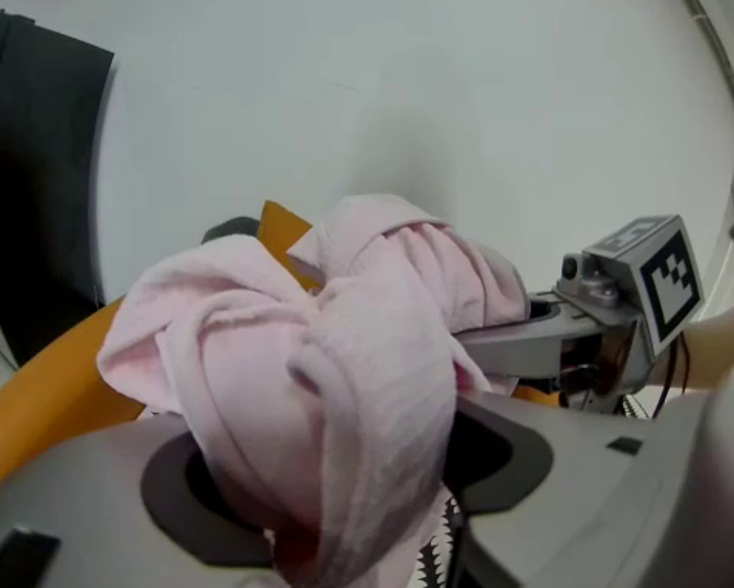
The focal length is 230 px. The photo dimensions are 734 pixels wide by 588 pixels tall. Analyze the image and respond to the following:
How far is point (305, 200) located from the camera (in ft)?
1.566

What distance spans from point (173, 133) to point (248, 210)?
0.911ft

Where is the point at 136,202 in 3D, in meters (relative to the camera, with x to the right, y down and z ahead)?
(-0.604, -0.239, 0.410)

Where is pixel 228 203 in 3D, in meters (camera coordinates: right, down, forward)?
(-0.321, -0.211, 0.459)

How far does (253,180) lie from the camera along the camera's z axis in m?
0.446

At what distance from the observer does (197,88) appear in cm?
33.3

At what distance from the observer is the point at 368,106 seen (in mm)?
420

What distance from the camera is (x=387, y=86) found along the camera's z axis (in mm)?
407

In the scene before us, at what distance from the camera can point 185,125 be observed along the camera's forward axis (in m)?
0.359

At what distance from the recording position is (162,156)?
37.7 centimetres

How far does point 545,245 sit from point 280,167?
29.18 inches

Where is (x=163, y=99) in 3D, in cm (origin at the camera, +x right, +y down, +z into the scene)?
(-47.5, -47.0, 32.0)

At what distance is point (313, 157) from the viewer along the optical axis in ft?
1.450

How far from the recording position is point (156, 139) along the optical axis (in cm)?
35.4

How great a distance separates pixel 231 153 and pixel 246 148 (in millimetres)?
39

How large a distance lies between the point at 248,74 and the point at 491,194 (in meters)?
0.642

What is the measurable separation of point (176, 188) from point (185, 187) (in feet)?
0.095

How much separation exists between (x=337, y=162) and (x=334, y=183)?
48 millimetres
